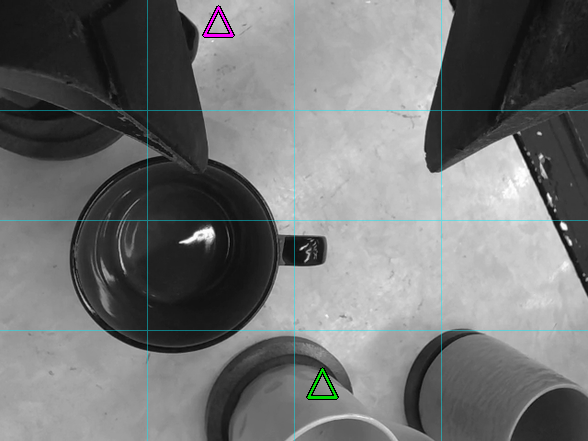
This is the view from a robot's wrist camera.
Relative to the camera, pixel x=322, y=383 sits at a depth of 244 millimeters.
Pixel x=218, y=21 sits 279 millimeters from the camera.
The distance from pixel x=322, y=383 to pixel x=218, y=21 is 253 millimeters.
